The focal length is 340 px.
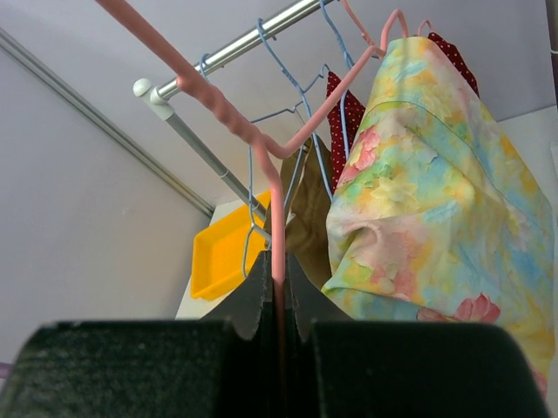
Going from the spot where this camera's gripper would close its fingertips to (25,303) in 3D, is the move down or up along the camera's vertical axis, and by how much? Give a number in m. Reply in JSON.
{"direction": "down", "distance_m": 0.187}

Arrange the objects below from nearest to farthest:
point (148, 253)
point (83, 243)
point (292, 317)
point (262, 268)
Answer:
point (292, 317) → point (262, 268) → point (83, 243) → point (148, 253)

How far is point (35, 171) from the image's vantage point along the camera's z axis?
0.832 m

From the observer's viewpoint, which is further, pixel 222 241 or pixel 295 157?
pixel 222 241

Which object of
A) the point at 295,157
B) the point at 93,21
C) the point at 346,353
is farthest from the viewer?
the point at 93,21

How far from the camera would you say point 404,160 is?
0.230 meters

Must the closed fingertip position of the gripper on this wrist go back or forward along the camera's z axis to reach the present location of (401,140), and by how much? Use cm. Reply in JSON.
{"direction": "forward", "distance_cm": 8.7}

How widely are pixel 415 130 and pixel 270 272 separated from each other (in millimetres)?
187

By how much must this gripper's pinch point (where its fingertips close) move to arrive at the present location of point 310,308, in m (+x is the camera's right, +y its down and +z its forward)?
(0.009, 0.004, -0.066)

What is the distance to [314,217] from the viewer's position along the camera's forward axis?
574mm

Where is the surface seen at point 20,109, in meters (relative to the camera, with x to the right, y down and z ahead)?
(-0.644, -0.255, 0.829)

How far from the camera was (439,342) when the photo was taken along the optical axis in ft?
0.105

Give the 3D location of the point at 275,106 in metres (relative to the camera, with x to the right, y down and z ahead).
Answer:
(-0.016, -0.266, 0.855)

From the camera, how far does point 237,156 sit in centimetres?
103.1

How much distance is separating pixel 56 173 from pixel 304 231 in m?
0.725

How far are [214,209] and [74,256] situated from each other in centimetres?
51.7

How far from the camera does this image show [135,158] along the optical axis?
1078mm

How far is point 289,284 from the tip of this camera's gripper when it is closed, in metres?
0.047

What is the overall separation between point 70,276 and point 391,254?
2.939 ft

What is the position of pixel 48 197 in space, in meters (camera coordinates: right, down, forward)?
(-0.586, -0.039, 0.845)

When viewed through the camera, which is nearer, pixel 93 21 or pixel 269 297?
pixel 269 297

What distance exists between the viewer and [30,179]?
0.821 metres

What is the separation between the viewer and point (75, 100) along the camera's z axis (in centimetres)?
93.1

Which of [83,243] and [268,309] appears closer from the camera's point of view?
[268,309]

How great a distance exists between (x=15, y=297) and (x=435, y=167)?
0.899 m

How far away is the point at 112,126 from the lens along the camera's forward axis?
1.005 metres

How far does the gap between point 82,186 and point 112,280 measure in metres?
0.271
